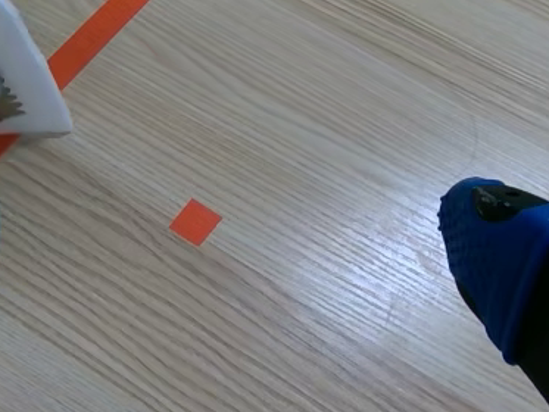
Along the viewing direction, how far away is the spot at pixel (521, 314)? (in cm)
9.5 cm

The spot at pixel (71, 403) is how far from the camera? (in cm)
26.1 cm

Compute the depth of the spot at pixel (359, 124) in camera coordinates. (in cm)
33.8 cm

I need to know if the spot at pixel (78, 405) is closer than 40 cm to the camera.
Yep

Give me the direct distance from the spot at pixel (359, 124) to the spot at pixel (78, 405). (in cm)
21.0 cm

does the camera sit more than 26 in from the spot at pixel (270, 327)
Nope

